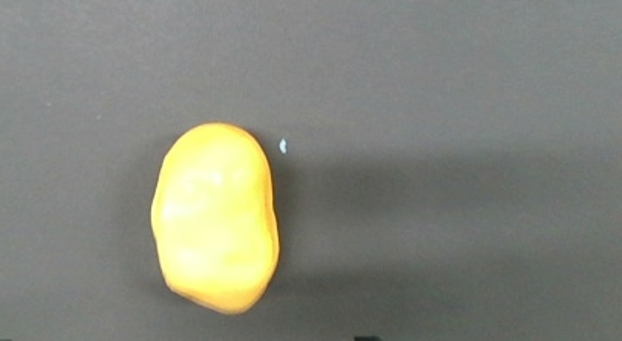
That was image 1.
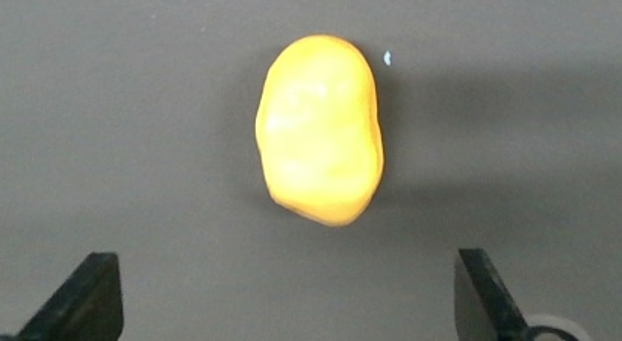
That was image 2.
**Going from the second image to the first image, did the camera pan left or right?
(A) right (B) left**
(A) right

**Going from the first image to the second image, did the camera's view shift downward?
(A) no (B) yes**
(B) yes

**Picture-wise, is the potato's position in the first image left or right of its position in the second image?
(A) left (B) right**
(A) left

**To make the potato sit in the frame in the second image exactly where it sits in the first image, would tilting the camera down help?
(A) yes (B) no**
(B) no

